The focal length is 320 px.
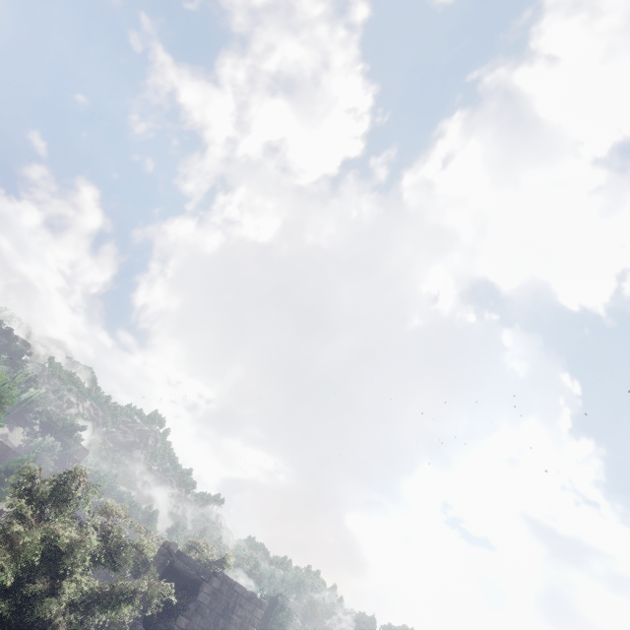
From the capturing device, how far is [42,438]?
61.2 meters

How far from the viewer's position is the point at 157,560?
21.0 m

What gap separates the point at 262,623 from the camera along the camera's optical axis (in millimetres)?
36719

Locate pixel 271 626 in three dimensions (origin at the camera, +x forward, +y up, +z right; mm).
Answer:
(38375, -37955, -5337)

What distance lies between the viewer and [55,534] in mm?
9836

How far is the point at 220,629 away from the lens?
17719 mm

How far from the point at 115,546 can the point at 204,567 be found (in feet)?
50.2

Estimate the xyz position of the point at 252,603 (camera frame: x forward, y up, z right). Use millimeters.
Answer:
(19125, -17541, -3795)

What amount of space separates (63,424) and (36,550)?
3468 inches

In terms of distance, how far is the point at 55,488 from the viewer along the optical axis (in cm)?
1152

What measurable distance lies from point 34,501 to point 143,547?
4.61 meters

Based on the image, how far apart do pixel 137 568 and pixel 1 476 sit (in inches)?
735

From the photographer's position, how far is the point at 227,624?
18.0 meters

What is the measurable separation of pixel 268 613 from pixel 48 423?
63.3 metres

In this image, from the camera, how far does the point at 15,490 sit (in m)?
12.0

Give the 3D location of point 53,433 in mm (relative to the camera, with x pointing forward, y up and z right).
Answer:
(73375, -27630, -60878)

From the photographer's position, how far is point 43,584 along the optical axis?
29.2ft

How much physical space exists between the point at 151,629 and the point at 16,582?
16.7 meters
